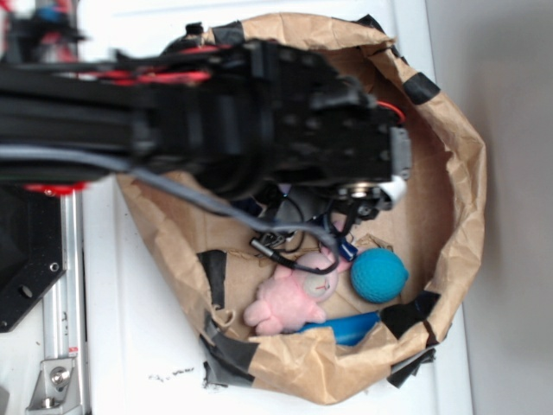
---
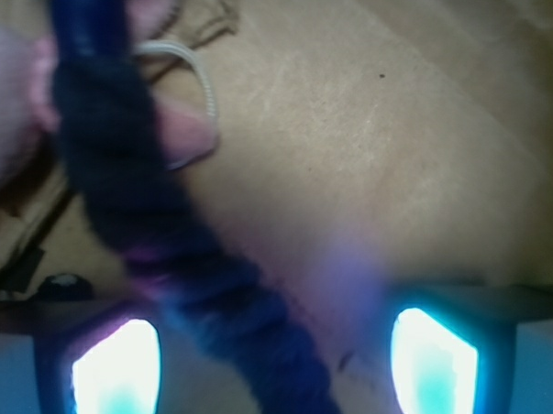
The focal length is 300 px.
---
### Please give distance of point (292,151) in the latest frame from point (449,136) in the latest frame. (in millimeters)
41 mm

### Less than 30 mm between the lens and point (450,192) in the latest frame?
no

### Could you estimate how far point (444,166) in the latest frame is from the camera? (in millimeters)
77 mm

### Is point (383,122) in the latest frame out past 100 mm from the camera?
no

